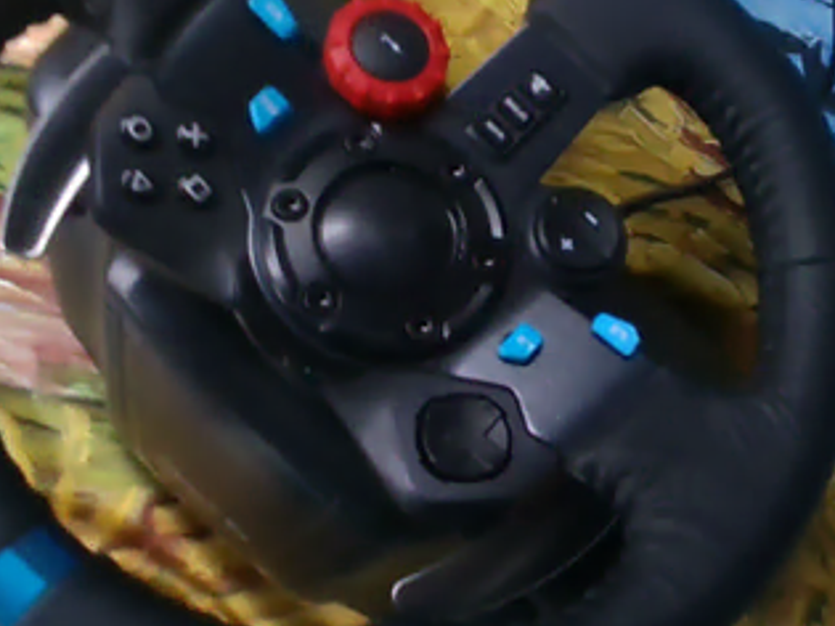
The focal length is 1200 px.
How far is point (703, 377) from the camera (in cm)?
33.8
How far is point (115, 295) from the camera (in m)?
0.369
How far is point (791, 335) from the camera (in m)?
0.332
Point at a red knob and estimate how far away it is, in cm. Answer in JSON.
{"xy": [388, 49], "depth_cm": 32.7}
